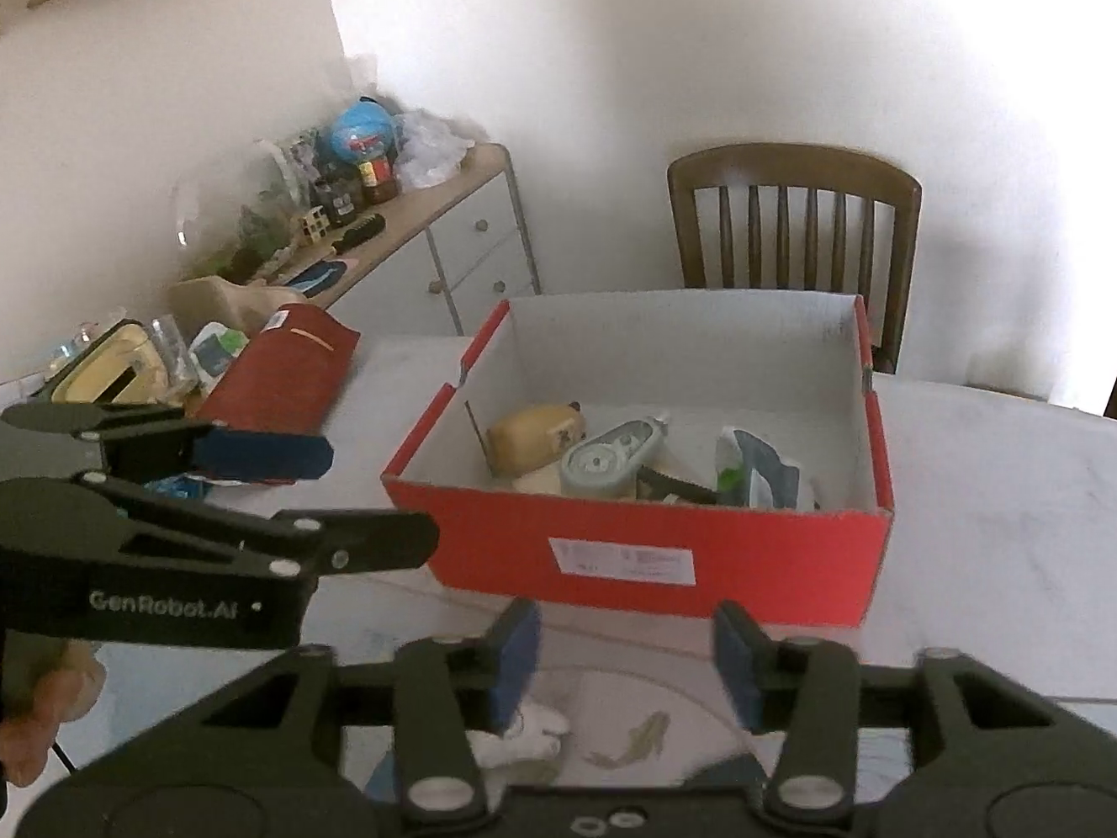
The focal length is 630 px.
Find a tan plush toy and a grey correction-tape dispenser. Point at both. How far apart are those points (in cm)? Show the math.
Tan plush toy: at (537, 432), depth: about 45.0 cm
Grey correction-tape dispenser: at (613, 461), depth: about 41.9 cm
Gap in the image plane: about 6.0 cm
Depth gap = 45.0 - 41.9 = 3.1 cm
Total distance = sqrt(gap in the image plane^2 + depth gap^2) = sqrt(6.0^2 + 3.1^2) = 6.8 cm
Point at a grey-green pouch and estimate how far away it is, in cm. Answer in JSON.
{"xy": [756, 469], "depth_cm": 35.8}
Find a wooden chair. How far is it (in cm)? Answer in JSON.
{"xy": [810, 169], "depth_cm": 95.6}
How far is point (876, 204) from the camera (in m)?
0.941
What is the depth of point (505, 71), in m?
1.009
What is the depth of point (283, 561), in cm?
11.7
